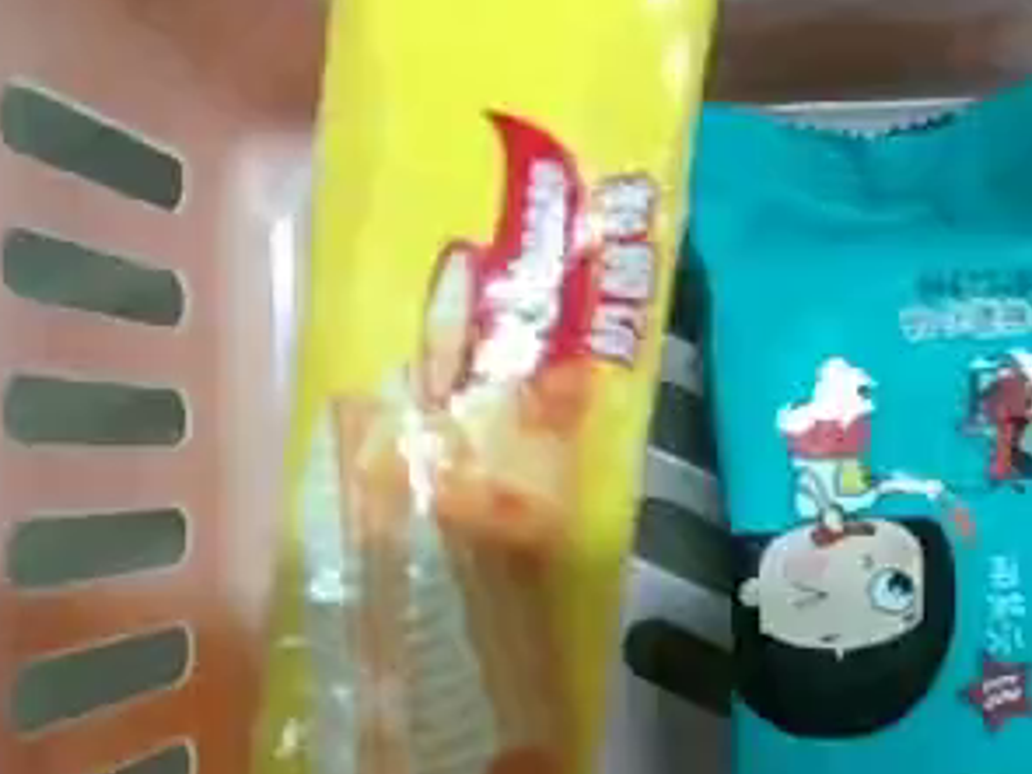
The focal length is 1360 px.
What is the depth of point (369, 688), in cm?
11.4
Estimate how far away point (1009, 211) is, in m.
0.171
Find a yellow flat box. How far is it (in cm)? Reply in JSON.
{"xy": [456, 530], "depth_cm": 11.3}
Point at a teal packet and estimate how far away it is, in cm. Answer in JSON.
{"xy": [907, 600], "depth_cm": 16.8}
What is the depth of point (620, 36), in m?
0.114
